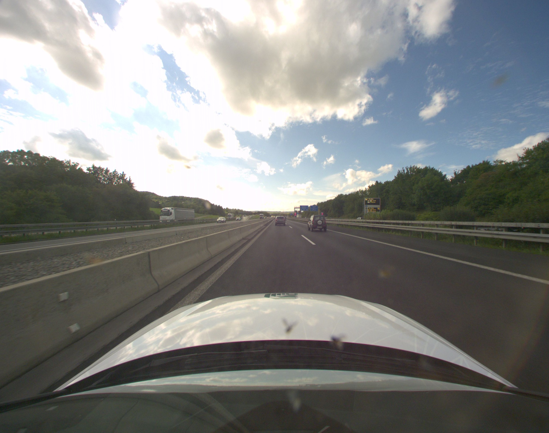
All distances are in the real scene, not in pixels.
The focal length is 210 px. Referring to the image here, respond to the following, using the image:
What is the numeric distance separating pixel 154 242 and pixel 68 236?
1887 centimetres

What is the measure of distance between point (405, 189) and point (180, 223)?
56.2m

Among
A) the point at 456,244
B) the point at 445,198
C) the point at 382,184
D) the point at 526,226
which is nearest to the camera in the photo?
the point at 526,226

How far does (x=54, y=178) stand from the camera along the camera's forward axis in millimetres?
49608

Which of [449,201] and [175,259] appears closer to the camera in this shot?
[175,259]

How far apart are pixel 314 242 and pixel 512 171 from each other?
135ft

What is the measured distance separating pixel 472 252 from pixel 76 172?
75.7 metres

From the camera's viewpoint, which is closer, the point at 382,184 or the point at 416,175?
the point at 416,175

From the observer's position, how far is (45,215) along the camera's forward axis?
33.6 meters

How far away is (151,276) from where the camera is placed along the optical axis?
4392 millimetres

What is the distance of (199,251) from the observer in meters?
7.17

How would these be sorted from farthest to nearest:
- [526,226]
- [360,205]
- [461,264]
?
[360,205] → [526,226] → [461,264]

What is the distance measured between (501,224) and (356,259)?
787 centimetres

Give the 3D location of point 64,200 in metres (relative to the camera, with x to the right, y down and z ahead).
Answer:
(-47.55, -3.33, 45.70)

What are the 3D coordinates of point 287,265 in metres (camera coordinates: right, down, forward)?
(0.31, 1.57, 6.54)

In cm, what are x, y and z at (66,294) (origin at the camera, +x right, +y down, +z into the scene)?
(-271, 101, 262)

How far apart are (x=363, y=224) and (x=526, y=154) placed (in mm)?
31963

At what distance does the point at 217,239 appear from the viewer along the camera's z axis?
9272 millimetres

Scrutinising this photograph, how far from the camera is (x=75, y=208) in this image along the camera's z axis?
1923 inches

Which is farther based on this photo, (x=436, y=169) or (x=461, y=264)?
(x=436, y=169)

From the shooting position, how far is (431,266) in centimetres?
606

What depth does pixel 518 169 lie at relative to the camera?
31.8m

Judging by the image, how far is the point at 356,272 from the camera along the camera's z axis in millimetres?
5519
